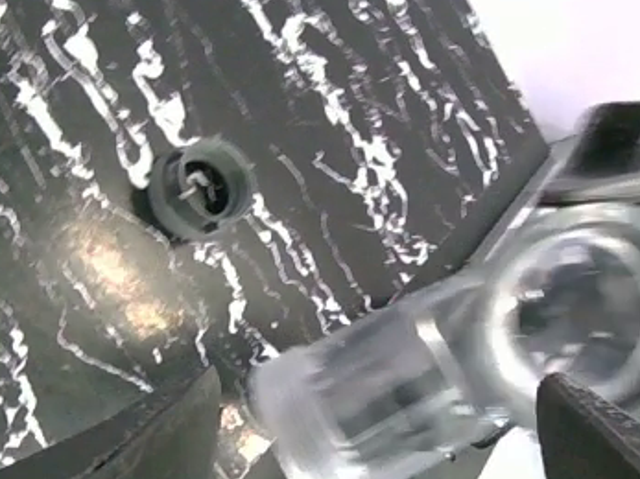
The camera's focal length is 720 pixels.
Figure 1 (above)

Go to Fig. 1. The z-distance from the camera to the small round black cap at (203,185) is 46.5 centimetres.
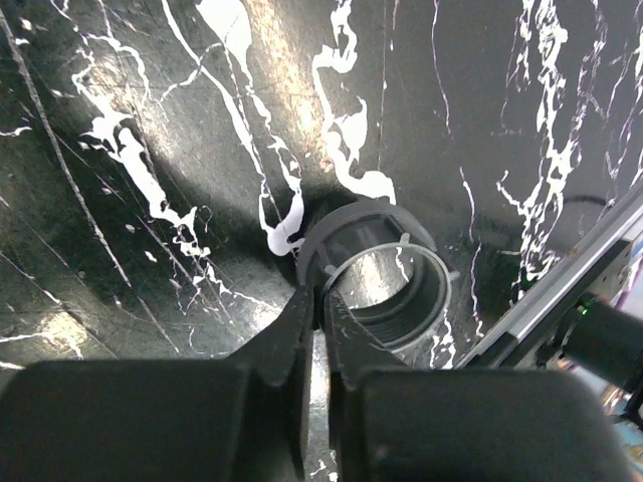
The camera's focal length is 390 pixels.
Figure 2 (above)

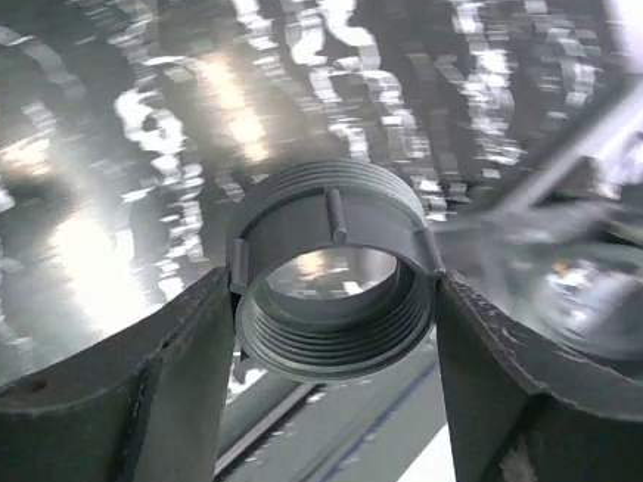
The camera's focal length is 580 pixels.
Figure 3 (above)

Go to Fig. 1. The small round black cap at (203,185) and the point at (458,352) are 29.5 centimetres apart.
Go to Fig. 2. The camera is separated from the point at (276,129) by 13.8 centimetres.
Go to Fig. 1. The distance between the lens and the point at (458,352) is 20.0 centimetres.
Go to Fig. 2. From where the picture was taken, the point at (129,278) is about 12.8 centimetres away.
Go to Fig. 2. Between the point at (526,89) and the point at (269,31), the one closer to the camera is the point at (269,31).
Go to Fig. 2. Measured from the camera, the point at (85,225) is 11.5 centimetres away.
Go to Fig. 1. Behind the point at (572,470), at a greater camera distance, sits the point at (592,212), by 7.6 centimetres.
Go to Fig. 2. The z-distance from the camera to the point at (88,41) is 10.0 centimetres.
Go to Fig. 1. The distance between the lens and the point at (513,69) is 76.0 centimetres.
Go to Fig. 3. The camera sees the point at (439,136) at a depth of 48.3 centimetres.
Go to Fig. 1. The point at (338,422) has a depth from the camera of 20.9 centimetres.
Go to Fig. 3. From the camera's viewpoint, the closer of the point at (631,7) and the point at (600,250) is the point at (600,250).
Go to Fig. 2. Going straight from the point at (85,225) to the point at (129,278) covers 2.2 centimetres.
